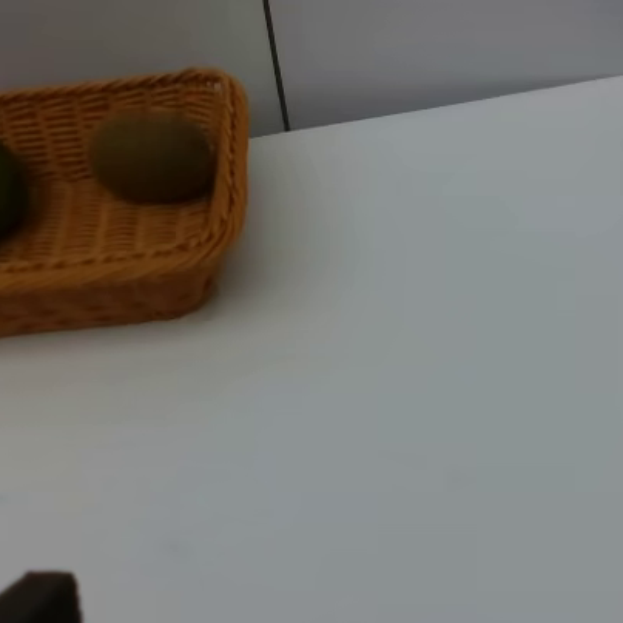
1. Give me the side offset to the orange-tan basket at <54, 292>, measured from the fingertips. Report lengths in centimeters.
Close to 17.5 centimetres left.
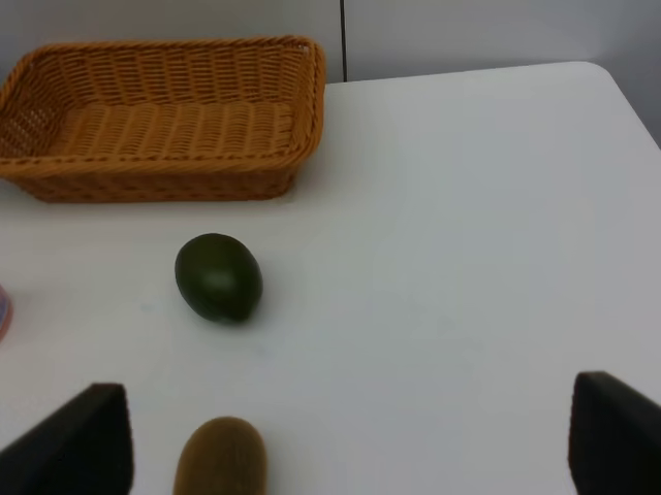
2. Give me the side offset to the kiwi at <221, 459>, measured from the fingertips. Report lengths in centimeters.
Close to 6.4 centimetres left.
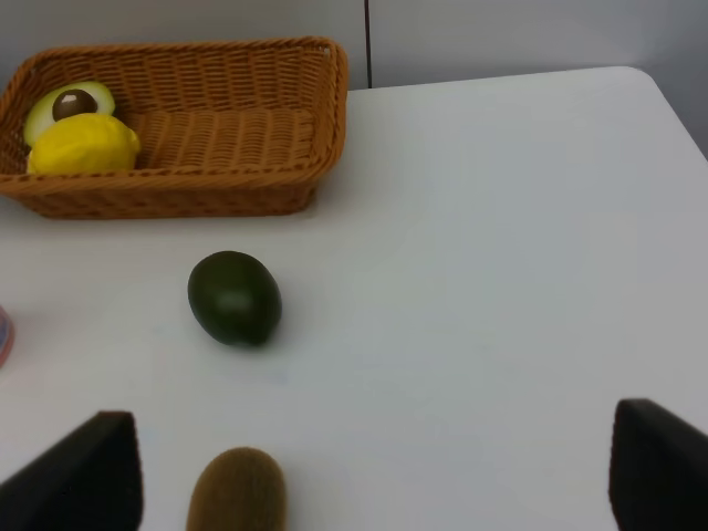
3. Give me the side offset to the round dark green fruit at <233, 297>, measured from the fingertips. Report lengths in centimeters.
Close to 8.0 centimetres left.
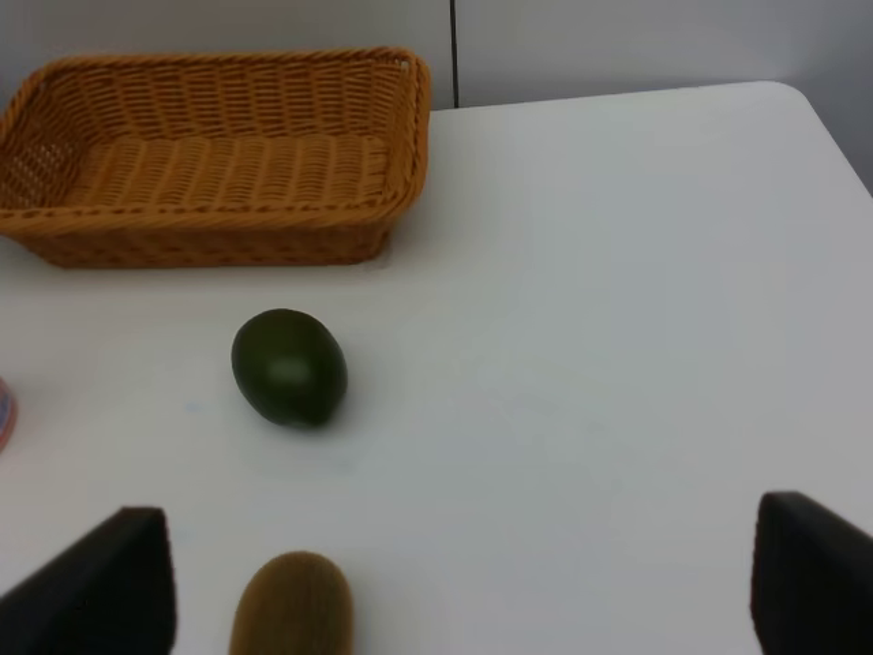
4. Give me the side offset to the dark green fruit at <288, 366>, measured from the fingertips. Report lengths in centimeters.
Close to 8.0 centimetres left.
